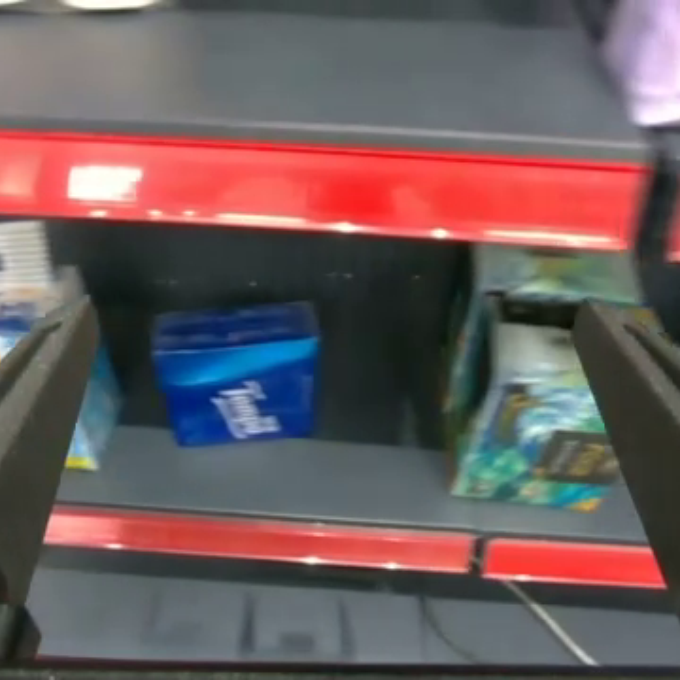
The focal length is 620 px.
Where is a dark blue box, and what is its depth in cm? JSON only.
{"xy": [235, 356], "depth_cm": 55.5}
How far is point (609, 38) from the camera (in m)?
0.34
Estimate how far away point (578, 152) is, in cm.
28.0
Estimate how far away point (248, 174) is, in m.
0.30
